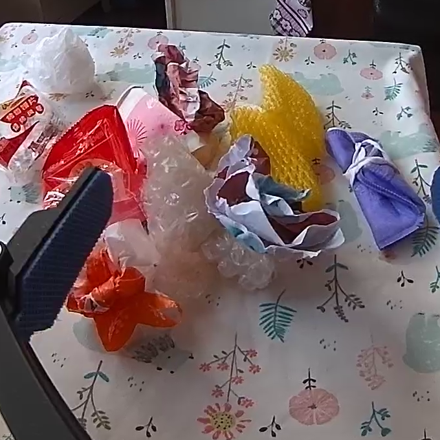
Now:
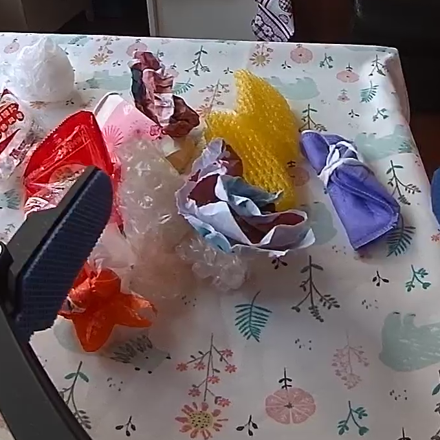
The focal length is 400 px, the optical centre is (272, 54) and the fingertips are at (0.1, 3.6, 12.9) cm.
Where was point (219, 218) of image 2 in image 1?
[251, 217]
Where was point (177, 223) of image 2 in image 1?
[204, 221]
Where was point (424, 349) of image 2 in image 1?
out of view
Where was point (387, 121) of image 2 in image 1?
[411, 119]
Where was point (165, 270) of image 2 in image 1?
[188, 268]
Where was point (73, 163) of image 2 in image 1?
[94, 157]
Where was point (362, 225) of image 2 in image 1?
[388, 225]
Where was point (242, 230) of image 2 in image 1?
[274, 230]
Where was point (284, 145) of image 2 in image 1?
[310, 142]
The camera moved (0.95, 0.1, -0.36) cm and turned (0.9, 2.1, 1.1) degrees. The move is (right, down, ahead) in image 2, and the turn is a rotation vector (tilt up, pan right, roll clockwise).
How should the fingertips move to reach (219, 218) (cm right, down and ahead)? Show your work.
In image 1: (251, 217)
Lens distortion: too large to triangulate
Depth ≈ 15.6 cm
Right of the camera ≈ -2.2 cm
Down from the camera ≈ 6.9 cm
Offset = (right, down, depth) - fingertips = (-2.2, 6.9, 15.6) - (0.1, 3.6, 12.9) = (-2.3, 3.3, 2.7) cm
Between the fingers? no
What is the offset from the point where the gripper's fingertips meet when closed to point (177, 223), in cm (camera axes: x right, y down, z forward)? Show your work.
In image 1: (204, 221)
Lens distortion: too large to triangulate
Depth ≈ 19.2 cm
Right of the camera ≈ -5.0 cm
Down from the camera ≈ 8.9 cm
Offset = (right, down, depth) - fingertips = (-5.0, 8.9, 19.2) - (0.1, 3.6, 12.9) = (-5.1, 5.3, 6.3) cm
Between the fingers? no
